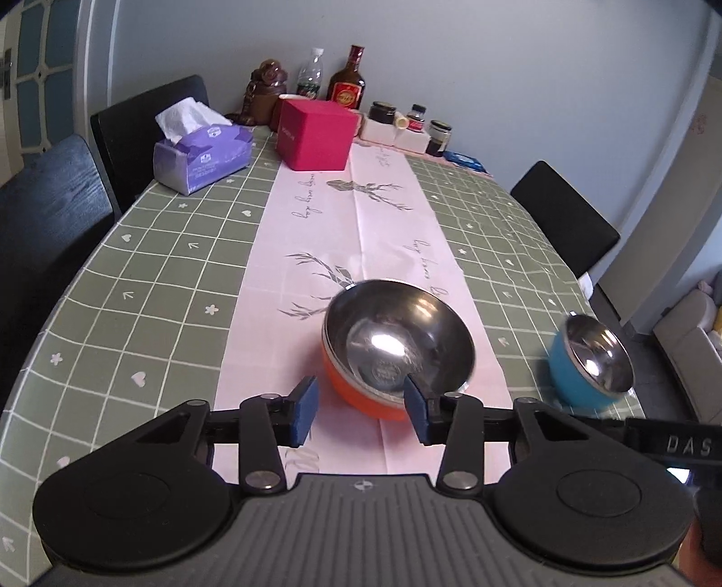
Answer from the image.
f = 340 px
Pixel 146,402 vs pixel 284,402: is the first one nearer the camera?
No

Pixel 90,225 is how far from the camera? Tell me briefly.
Looks like 33.8cm.

Report the depth value at pixel 377,58. Tell me briefly.
Somewhere near 74.8cm.

Camera distance of pixel 290,66? Tell me briefly.
About 74.5cm from the camera.

Tell me the distance from the viewpoint to pixel 144,140. Tell me briefly.
About 44.6cm from the camera.

Let me know the depth of pixel 211,121. Tell me briefly.
45.4cm or so.

